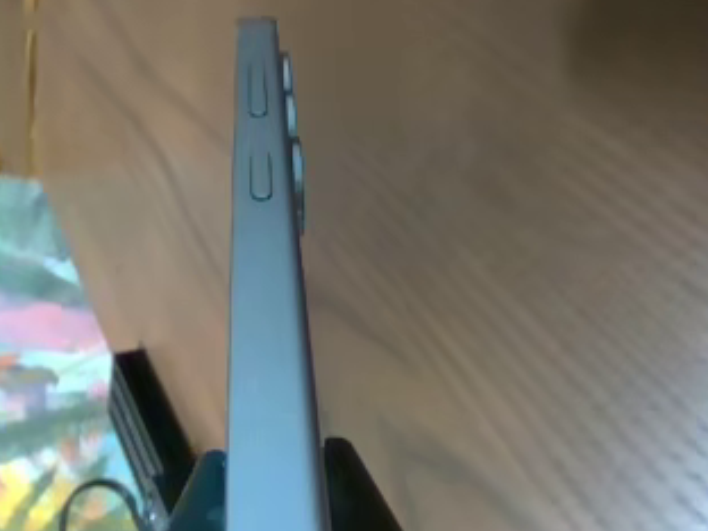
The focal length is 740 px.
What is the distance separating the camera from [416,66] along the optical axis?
0.230 metres

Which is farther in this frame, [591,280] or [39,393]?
[39,393]

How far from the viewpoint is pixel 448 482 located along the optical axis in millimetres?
247

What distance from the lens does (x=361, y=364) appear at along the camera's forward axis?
27.9 cm

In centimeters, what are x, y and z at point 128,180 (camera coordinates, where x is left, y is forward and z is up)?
(15.4, 48.6, 5.8)

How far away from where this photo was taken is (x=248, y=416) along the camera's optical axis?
0.079 meters

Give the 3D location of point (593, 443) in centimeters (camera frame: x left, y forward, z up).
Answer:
(-5.9, 19.6, -4.4)

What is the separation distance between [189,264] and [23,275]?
0.547 meters

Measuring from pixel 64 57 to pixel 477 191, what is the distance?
0.490 meters

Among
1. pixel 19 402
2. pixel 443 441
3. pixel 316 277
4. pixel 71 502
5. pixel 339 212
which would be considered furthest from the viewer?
pixel 71 502

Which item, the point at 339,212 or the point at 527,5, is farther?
the point at 339,212

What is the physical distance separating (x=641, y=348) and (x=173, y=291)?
31.2 centimetres

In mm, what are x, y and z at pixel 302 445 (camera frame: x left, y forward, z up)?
(5, 76, -18)

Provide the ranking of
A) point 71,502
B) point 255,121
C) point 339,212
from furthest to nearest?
point 71,502 → point 339,212 → point 255,121

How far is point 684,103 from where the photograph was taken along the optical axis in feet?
0.535

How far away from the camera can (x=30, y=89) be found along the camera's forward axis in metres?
0.719

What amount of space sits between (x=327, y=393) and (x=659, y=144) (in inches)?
6.82

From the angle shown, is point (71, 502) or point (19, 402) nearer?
point (19, 402)

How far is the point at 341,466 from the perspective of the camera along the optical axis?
9.0 centimetres

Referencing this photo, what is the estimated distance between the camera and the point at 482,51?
0.207 meters

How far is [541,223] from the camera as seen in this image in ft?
0.653

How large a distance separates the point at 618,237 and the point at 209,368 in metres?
0.272
